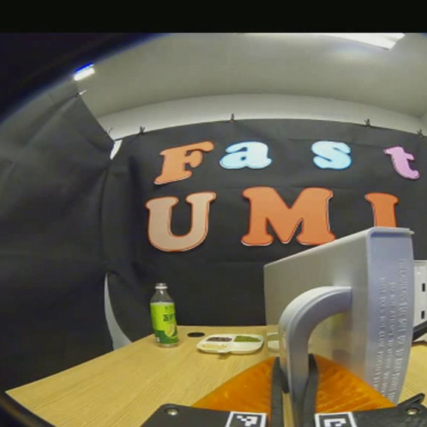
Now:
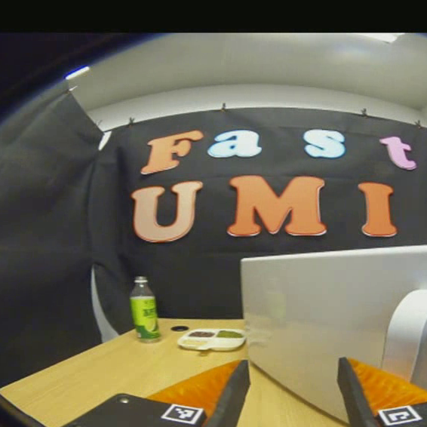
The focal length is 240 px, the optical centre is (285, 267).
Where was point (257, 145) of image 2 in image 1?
[267, 156]
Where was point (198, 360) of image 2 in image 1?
[218, 362]
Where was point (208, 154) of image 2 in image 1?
[220, 165]
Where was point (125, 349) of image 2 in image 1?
[144, 353]
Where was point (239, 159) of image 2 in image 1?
[250, 170]
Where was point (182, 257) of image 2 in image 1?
[196, 266]
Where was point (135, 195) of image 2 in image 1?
[149, 204]
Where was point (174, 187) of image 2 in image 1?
[188, 197]
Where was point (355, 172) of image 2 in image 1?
[362, 182]
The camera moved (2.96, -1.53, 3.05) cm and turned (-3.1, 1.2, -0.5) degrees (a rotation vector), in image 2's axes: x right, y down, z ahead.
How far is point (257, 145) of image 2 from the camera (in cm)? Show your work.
Same point in image 1: (267, 156)
Lens distortion: too large to triangulate
Depth ≈ 99.1 cm
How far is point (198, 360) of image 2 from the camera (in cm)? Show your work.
Same point in image 1: (218, 362)
Lens distortion: too large to triangulate
Depth ≈ 46.1 cm
